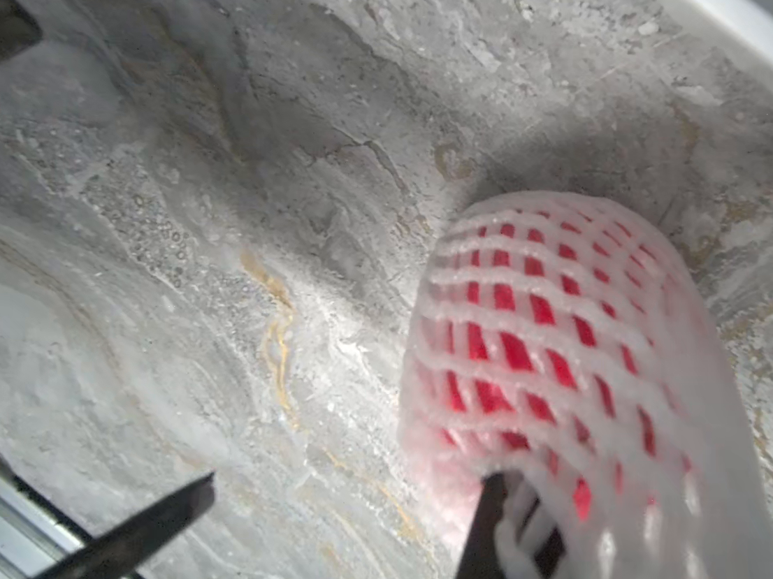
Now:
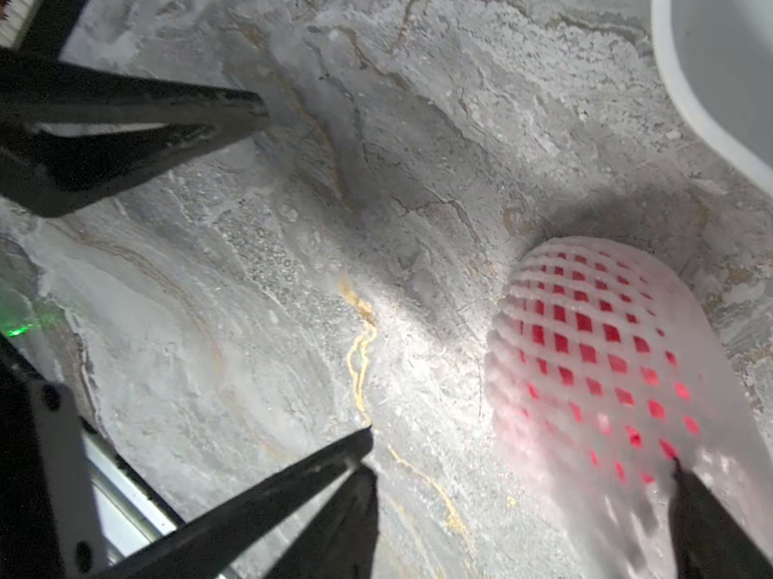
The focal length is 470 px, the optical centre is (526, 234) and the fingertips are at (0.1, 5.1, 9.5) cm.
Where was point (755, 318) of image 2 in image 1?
[762, 265]
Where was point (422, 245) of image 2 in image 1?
[337, 202]
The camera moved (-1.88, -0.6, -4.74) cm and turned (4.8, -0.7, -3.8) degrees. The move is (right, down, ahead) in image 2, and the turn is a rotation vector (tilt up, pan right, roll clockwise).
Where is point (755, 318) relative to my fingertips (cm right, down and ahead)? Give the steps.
In image 1: (762, 265)
Lens distortion: small
Corrected for the turn = (762, 265) rotated by (-4.8, 0.7, 3.8) degrees = (768, 321)
Disparity in x = 768 − 755 = 13 px
Pixels from centre = 768 − 526 = 242 px
Depth = (focal length × move right − pixels from centre × move ahead) ÷ disparity = (470 × (-1.88) − 242 × (-4.74)) ÷ 13 = (-883.6 − (-1147.08)) ÷ 13 = 263.48 ÷ 13 = 20.3 cm
Right of the camera ≈ 9.9 cm
Down from the camera ≈ 3.5 cm
From the fingertips = (right, down, depth) − fingertips = (9.9, 3.5, 20.3) − (0.1, 5.1, 9.5) = (9.8, -1.6, 10.8) cm
If I closed now, would that point be between the fingertips? no
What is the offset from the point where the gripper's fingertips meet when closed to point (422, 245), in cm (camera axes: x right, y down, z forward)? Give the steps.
In image 1: (337, 202)
Lens distortion: small
Corrected for the turn = (337, 202) rotated by (-4.8, 0.7, 3.8) degrees = (345, 229)
Disparity in x = 345 − 422 = -77 px
Pixels from centre = 345 − 526 = -181 px
Depth = (focal length × move right − pixels from centre × move ahead) ÷ disparity = (470 × (-1.88) − (-181) × (-4.74)) ÷ (-77) = (-883.6 − 857.94) ÷ (-77) = -1741.54 ÷ (-77) = 22.6 cm
Right of the camera = (x − centre x) × depth ÷ focal length = (422 − 526) × 22.6 ÷ 470 = -5.0 cm
Down from the camera = (y − centre y) × depth ÷ focal length = (245 − 234) × 22.6 ÷ 470 = 0.5 cm
From the fingertips = (right, down, depth) − fingertips = (-5.0, 0.5, 22.6) − (0.1, 5.1, 9.5) = (-5.1, -4.6, 13.1) cm
If I closed now, would that point be between the fingertips? no
